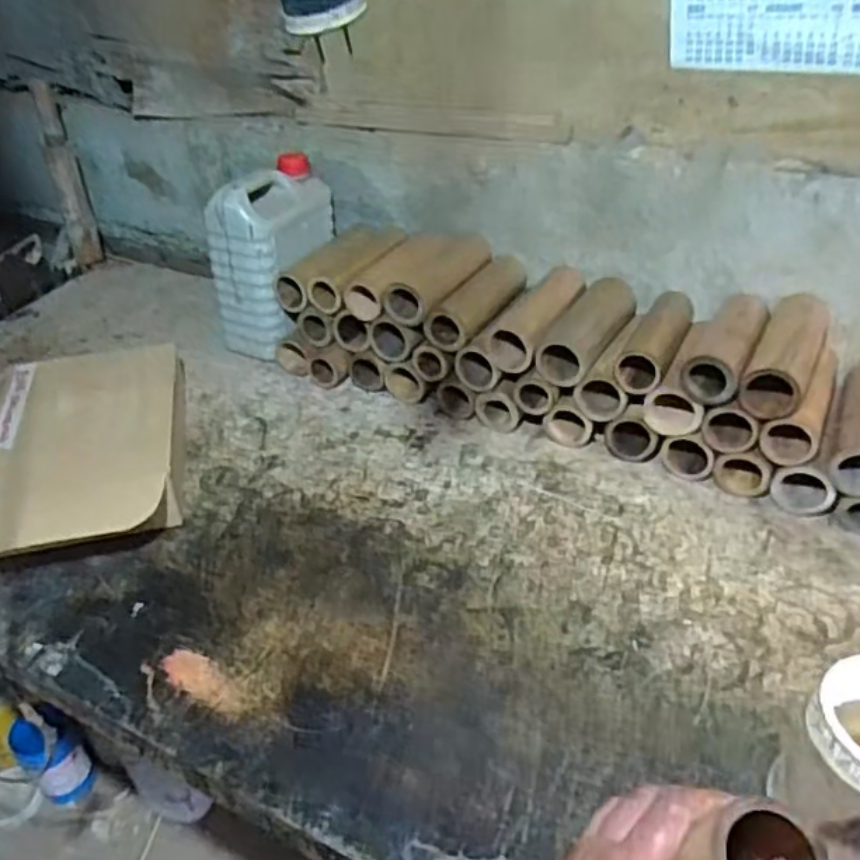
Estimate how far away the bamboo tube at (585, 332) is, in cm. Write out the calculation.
Edges: (624, 281), (545, 379)
True span ~ 14.3 cm
Span in pixels = sqrt((624 - 545)**2 + (379 - 281)**2) = 126 px
Focal length ~ 790 px
Depth = focal length * true span / span in pixels = 790 * 14.3 / 126 = 89.7 cm
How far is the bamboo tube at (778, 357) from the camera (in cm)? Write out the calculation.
Edges: (814, 296), (758, 419)
True span ~ 13.8 cm
Span in pixels = sqrt((814 - 758)**2 + (419 - 296)**2) = 135 px
Depth = focal length * true span / span in pixels = 790 * 13.8 / 135 = 80.8 cm
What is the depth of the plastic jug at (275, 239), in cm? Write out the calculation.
Edges: (246, 176), (273, 360)
True span ~ 25.4 cm
Span in pixels = sqrt((273 - 246)**2 + (360 - 176)**2) = 186 px
Depth = focal length * true span / span in pixels = 790 * 25.4 / 186 = 107.9 cm
